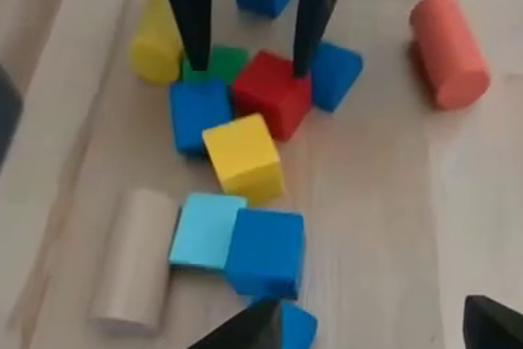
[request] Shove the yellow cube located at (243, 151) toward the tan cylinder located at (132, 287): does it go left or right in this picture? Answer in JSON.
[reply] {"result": "left"}
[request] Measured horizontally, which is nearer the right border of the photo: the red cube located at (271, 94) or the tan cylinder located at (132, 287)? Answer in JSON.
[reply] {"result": "the red cube"}
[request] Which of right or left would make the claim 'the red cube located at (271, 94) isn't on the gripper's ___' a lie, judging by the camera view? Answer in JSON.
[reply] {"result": "left"}
